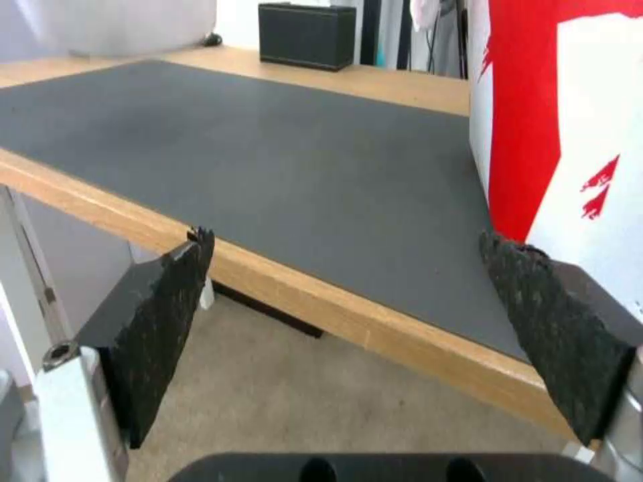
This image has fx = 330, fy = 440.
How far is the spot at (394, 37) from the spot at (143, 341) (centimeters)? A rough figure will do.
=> Straight-line distance, the spot at (394, 37) to the spot at (143, 341): 152 cm.
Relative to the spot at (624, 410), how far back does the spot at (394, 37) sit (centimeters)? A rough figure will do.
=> Along the optical axis, the spot at (394, 37) is offset behind the spot at (624, 410) by 132 cm.
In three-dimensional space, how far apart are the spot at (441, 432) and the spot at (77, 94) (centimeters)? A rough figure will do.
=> The vector from the spot at (441, 432) to the spot at (77, 94) has a length of 116 cm.
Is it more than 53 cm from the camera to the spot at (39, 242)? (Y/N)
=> Y.
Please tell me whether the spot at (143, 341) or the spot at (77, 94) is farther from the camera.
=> Seen from the camera, of the spot at (143, 341) and the spot at (77, 94) the further one is the spot at (77, 94).
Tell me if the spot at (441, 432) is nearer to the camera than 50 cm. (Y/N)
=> N.
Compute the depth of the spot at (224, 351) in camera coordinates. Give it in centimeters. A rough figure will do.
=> The spot at (224, 351) sits 125 cm from the camera.
